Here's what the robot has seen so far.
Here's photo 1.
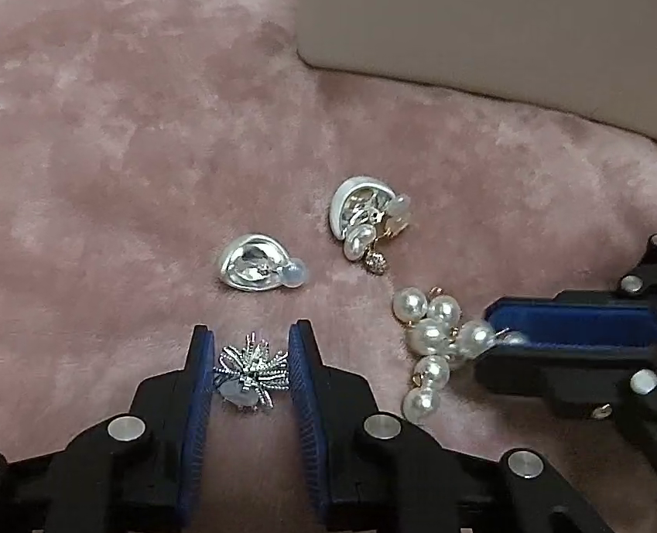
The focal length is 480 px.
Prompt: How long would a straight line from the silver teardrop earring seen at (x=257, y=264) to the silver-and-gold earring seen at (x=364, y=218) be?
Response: 4.0 centimeters

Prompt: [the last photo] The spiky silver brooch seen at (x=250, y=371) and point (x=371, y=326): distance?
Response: 3.9 centimeters

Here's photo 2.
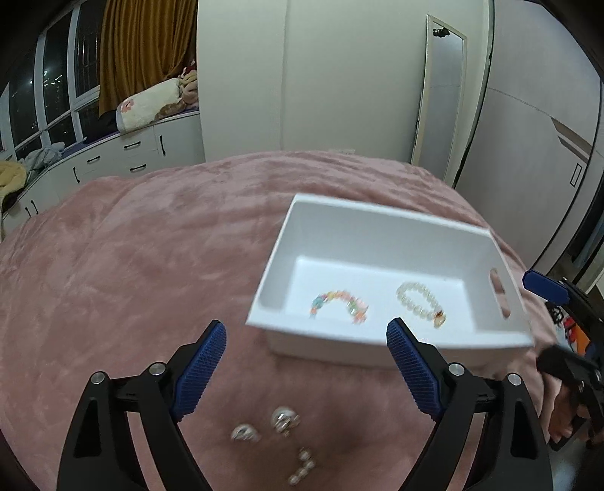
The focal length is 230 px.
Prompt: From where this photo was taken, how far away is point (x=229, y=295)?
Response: 28.6 centimeters

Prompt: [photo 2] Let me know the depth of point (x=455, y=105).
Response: 105.3 centimeters

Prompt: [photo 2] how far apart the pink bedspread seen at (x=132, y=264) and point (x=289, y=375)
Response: 29.3 centimeters

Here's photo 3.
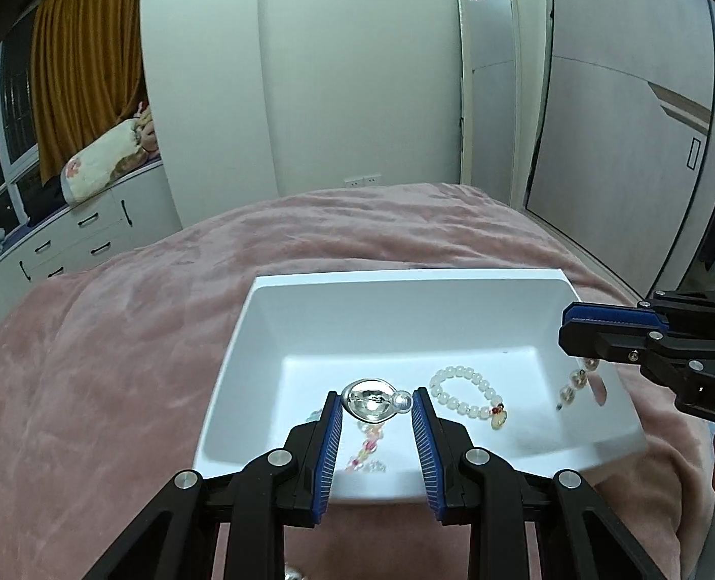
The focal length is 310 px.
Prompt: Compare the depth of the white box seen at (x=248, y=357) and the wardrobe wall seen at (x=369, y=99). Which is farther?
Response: the wardrobe wall

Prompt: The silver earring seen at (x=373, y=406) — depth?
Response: 11.7 centimeters

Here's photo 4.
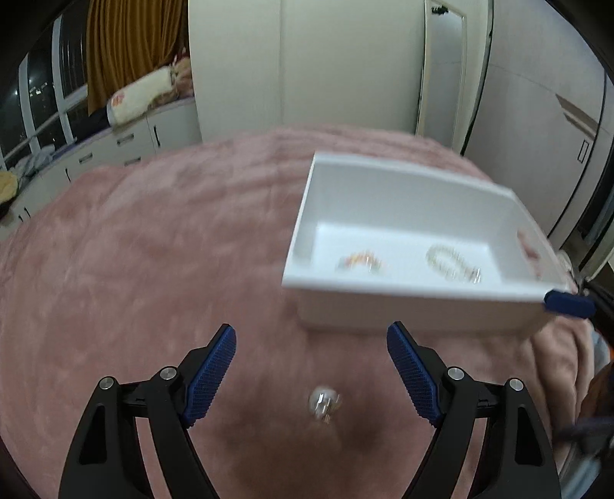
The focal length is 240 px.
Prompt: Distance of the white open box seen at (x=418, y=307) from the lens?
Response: 16.5 centimeters

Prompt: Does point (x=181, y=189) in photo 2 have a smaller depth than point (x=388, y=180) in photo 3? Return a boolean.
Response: true

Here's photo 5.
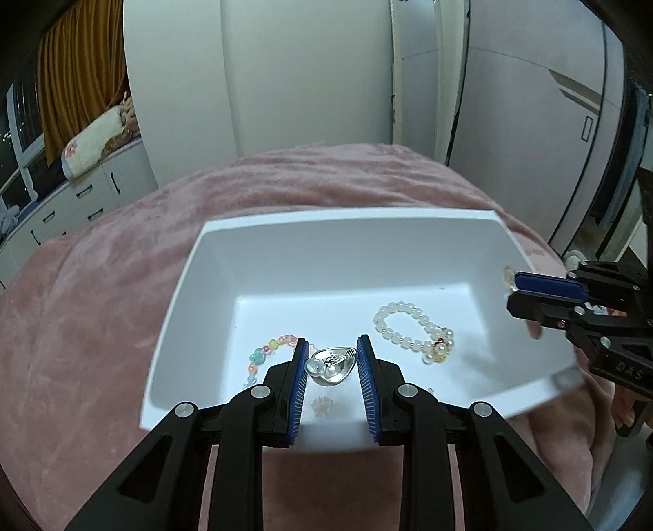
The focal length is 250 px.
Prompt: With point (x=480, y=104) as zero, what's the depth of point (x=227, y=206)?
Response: -67.3 centimeters

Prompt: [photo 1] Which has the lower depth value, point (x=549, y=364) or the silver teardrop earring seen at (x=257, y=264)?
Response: point (x=549, y=364)

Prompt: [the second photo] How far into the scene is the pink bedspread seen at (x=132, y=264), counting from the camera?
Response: 29.8 centimeters

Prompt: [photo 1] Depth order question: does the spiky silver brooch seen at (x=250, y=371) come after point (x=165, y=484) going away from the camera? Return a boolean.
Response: true

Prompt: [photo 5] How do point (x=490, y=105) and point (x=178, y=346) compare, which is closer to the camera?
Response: point (x=178, y=346)

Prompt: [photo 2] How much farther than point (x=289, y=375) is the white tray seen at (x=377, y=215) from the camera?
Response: 4.7 centimeters

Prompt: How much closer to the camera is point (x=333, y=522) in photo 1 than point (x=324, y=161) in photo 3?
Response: 109.2 centimeters

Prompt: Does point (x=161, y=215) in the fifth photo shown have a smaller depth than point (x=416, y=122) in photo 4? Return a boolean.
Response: true

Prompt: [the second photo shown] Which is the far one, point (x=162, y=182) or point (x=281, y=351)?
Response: point (x=162, y=182)

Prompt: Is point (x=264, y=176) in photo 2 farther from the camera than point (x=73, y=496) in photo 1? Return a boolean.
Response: true

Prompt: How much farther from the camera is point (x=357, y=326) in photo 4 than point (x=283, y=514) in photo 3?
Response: 14.8 centimeters

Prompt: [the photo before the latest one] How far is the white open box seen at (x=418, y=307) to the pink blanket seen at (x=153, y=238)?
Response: 33.8 centimeters

